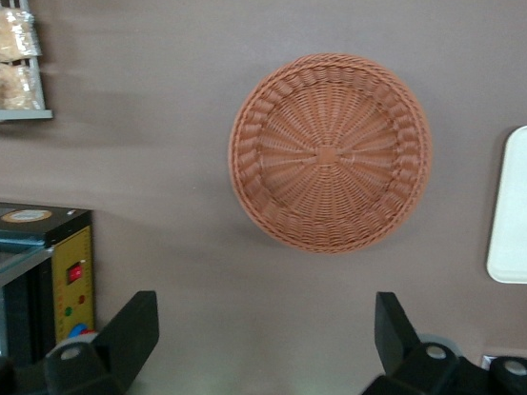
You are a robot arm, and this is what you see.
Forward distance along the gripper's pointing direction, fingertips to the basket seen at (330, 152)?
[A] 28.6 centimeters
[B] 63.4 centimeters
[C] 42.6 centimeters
[C]
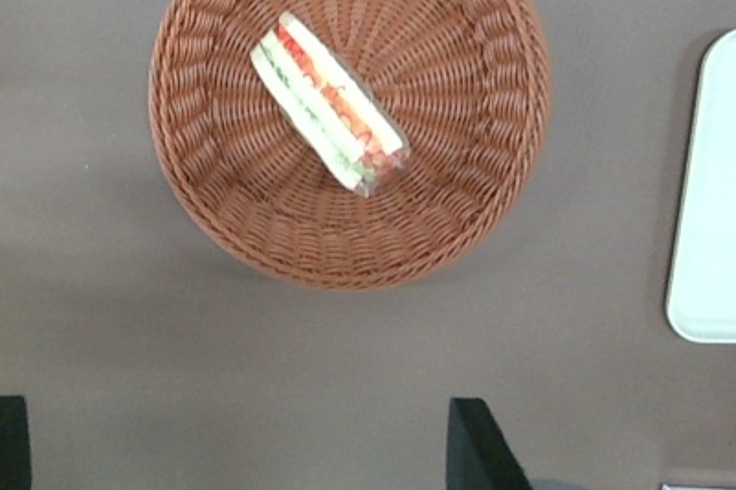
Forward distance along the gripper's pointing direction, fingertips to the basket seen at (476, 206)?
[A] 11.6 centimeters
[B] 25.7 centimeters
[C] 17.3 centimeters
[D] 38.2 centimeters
[D]
